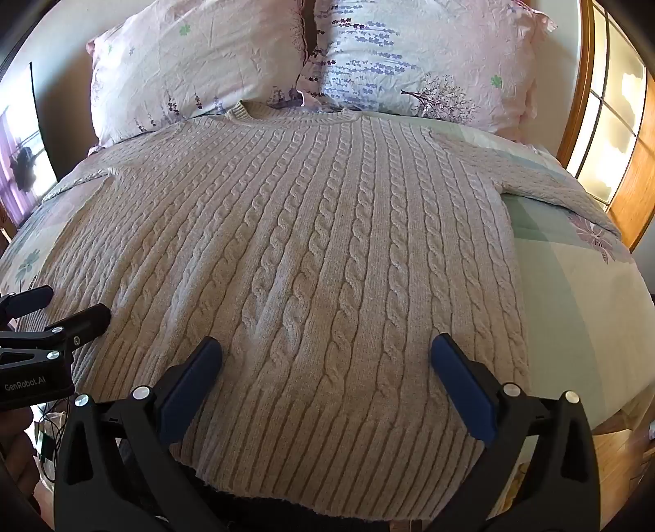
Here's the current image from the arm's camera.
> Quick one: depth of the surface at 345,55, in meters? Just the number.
0.306
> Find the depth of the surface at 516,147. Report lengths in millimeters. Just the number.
321
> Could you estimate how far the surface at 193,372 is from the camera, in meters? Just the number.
0.080
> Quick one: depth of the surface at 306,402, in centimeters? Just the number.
9.9
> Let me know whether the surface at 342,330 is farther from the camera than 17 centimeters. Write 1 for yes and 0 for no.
0
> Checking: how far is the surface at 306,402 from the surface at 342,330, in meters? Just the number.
0.040
